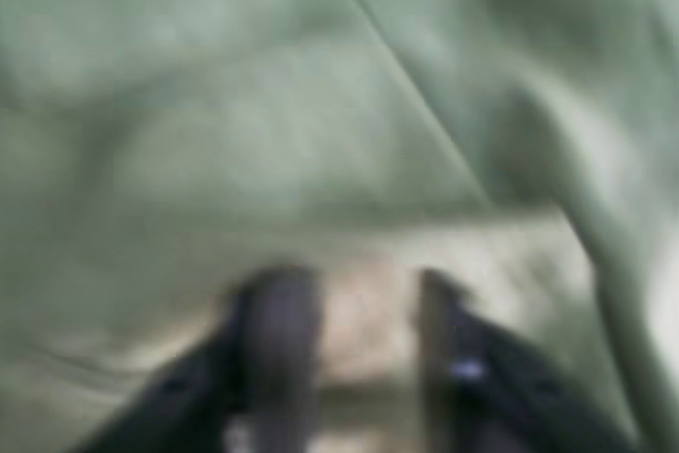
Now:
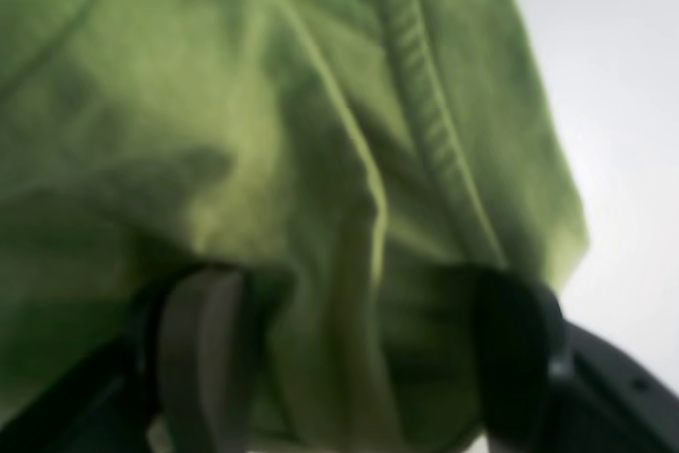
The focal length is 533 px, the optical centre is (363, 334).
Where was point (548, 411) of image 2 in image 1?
on the gripper
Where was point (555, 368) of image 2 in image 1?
on the gripper
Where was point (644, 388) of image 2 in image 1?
on the gripper
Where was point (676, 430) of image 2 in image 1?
on the gripper
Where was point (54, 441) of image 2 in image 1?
on the gripper
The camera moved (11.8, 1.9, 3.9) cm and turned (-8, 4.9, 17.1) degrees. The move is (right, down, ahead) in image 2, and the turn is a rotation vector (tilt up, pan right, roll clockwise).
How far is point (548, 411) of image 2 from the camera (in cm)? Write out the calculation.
In image 1: it moves with the camera, so can't triangulate
Estimated depth ≈ 8.0 cm
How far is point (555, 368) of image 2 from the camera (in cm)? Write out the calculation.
In image 1: it moves with the camera, so can't triangulate
Estimated depth ≈ 7.8 cm
